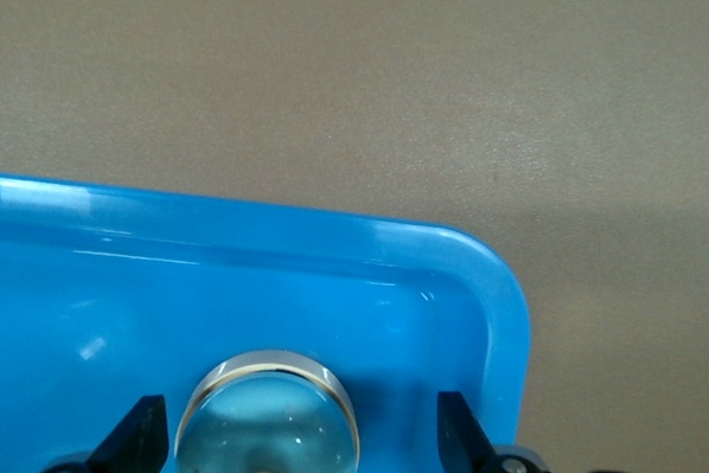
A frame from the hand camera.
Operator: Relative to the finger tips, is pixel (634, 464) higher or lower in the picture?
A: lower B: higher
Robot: A
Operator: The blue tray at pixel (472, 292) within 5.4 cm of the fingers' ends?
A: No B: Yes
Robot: A
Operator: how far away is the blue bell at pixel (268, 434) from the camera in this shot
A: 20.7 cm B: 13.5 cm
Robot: B
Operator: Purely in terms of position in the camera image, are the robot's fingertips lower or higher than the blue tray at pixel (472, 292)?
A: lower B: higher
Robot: A
